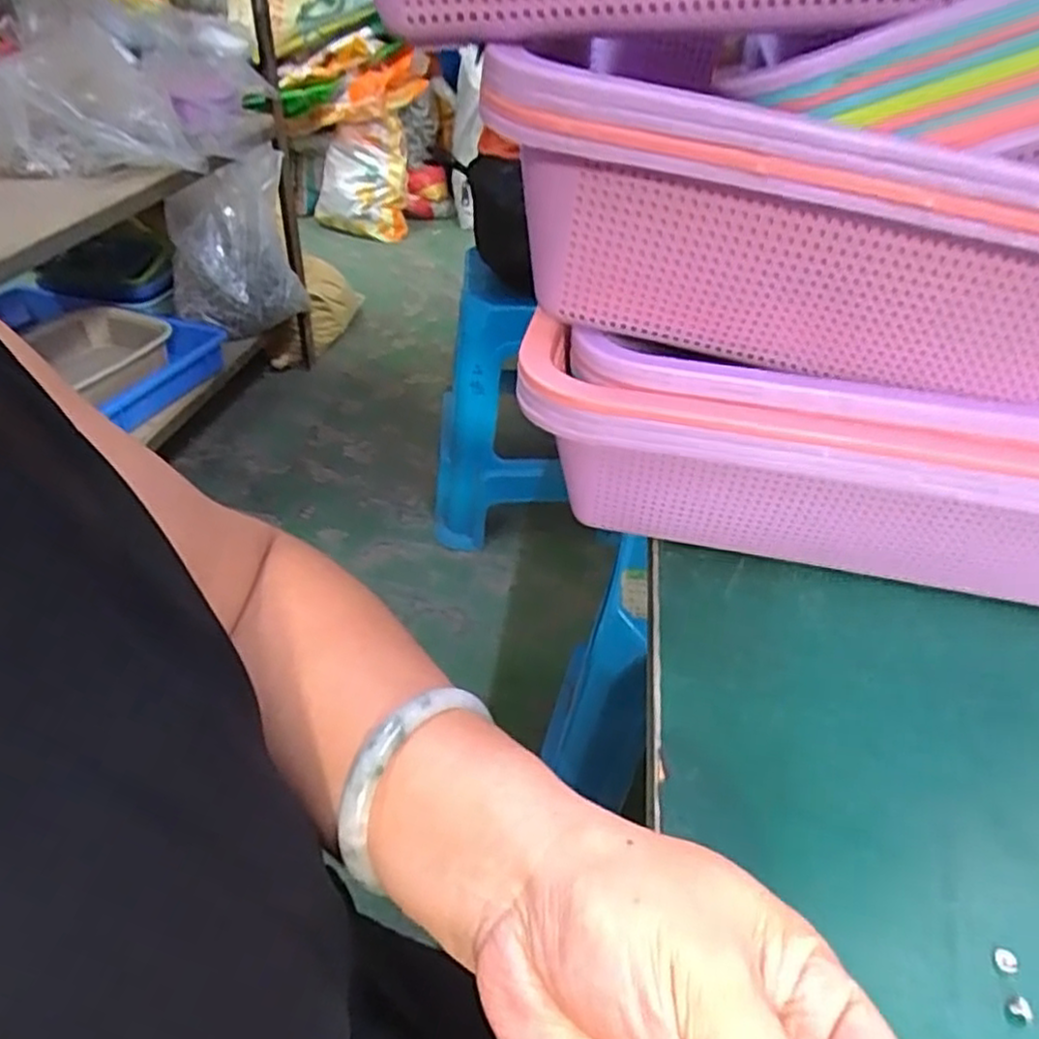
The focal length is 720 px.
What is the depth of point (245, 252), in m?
1.398
